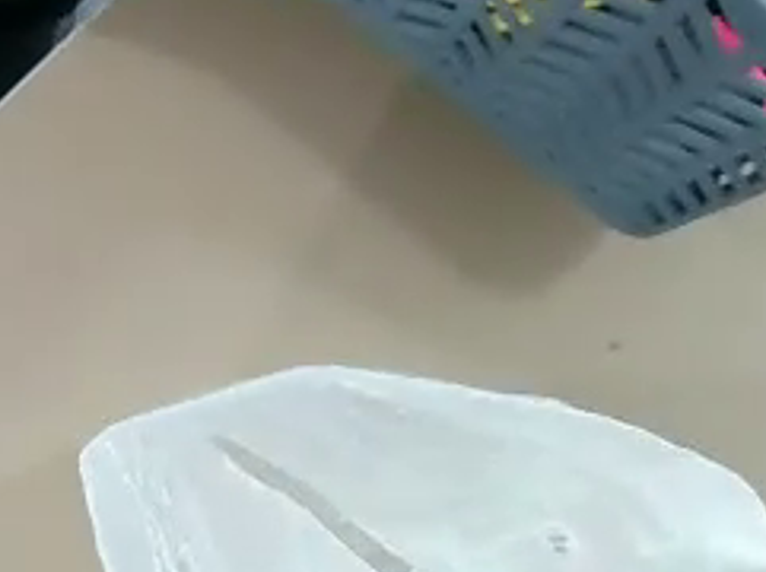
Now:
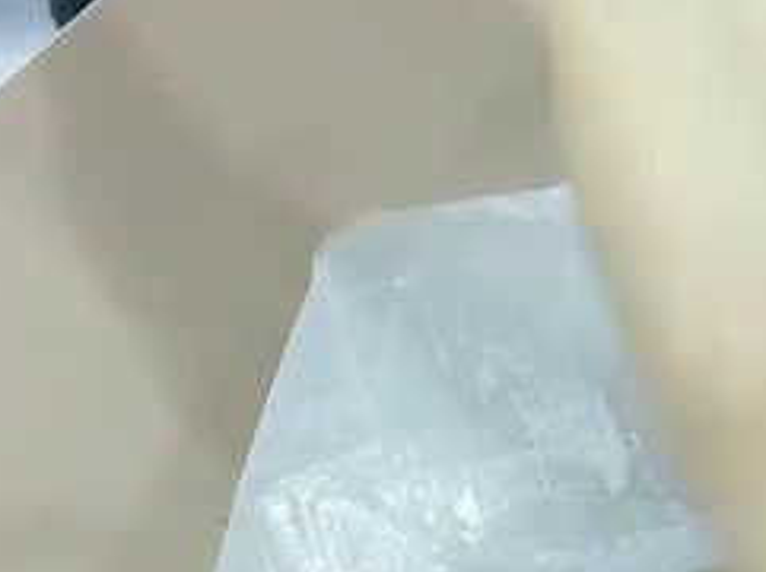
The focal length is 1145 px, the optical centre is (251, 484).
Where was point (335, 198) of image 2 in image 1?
out of view
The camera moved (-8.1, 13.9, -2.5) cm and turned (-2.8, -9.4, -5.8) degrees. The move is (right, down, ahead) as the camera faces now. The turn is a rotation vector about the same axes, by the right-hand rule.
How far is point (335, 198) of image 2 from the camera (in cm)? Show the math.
Same point in image 1: out of view, so can't triangulate
Depth by eye ≈ 37.5 cm
